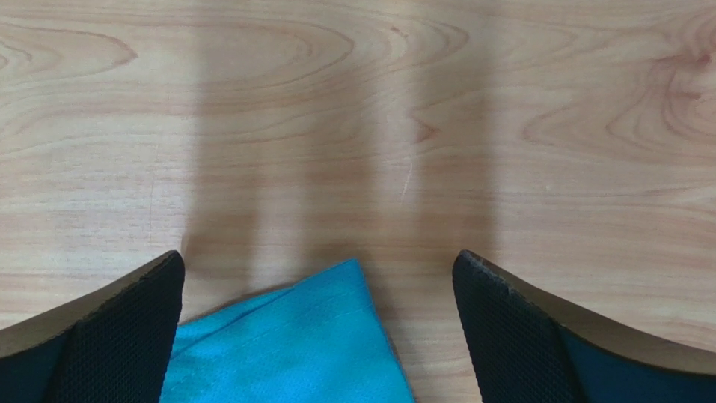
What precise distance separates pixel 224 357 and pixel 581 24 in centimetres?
14.8

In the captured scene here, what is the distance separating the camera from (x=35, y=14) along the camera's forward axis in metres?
0.13

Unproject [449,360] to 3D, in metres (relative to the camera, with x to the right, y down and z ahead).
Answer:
(0.030, 0.053, 0.164)

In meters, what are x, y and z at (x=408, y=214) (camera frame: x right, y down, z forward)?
(0.015, 0.004, 0.149)

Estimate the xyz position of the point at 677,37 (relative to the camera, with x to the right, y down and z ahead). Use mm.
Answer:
(88, -45, 139)

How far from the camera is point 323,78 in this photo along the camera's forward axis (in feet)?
0.45

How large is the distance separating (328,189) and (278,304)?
41 mm

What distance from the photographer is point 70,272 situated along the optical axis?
149mm

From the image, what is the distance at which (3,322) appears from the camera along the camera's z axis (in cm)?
15.3

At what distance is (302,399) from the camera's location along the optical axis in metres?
0.16

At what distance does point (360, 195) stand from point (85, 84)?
87 millimetres

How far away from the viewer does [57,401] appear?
7.5 cm

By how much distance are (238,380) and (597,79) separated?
146mm

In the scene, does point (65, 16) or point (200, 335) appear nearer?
point (65, 16)

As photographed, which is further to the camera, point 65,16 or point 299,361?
point 299,361

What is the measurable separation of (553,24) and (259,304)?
0.12m

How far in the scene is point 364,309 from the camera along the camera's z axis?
156 mm

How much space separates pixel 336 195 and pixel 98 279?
0.08 metres

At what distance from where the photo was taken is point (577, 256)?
156 millimetres

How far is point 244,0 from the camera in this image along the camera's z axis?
0.13m

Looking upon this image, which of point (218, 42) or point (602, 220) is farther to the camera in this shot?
point (602, 220)
